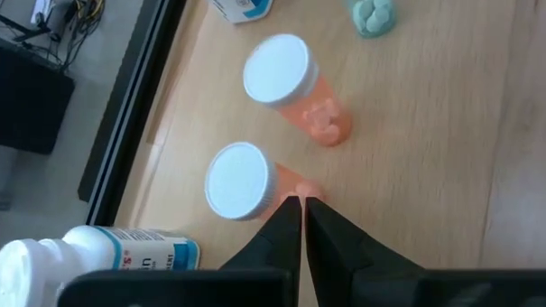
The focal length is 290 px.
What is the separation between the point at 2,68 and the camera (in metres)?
2.00

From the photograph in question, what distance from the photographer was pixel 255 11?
193 millimetres

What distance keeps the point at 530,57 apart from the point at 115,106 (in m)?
2.21

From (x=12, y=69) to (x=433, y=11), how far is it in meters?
2.73

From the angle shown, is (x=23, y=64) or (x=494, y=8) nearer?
(x=494, y=8)

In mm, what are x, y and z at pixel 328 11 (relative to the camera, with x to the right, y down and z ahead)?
(34, -86, 178)

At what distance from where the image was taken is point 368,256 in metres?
0.06

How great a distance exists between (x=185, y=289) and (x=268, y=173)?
0.07 m

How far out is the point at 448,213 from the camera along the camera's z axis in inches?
4.79

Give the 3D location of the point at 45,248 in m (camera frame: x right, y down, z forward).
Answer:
(-0.090, 0.038, 0.115)

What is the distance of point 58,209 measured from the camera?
2.02 meters

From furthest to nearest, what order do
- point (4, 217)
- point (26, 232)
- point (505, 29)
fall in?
point (4, 217), point (26, 232), point (505, 29)

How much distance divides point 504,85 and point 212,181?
5.11 inches

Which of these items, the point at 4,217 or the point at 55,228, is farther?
the point at 4,217

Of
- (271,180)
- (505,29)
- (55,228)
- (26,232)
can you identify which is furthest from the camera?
(26,232)

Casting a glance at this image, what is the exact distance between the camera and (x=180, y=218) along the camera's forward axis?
0.19 meters

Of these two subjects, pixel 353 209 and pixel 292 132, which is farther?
pixel 292 132

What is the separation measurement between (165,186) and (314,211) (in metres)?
0.15

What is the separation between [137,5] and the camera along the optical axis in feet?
7.11

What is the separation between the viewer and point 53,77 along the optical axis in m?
2.25

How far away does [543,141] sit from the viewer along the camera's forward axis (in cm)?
11.3

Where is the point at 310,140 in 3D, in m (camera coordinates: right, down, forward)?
(0.020, -0.007, 0.161)

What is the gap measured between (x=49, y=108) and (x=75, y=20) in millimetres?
937
